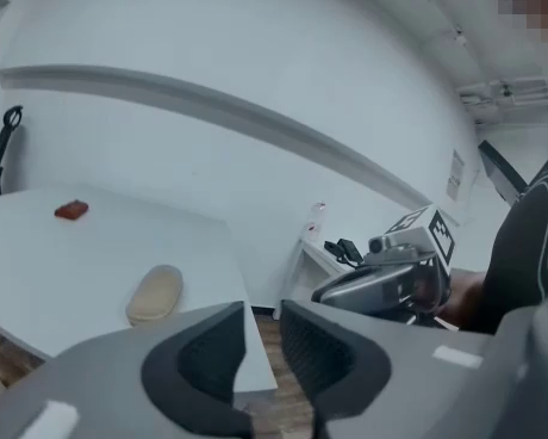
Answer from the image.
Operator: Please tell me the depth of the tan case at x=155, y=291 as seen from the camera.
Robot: About 0.253 m.
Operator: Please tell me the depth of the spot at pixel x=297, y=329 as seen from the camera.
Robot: About 0.092 m.
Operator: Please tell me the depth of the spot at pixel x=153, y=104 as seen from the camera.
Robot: About 0.843 m.
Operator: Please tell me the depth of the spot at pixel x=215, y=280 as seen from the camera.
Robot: About 0.448 m.
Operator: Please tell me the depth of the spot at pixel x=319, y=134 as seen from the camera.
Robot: About 1.045 m.
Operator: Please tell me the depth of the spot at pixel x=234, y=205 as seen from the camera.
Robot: About 1.121 m.
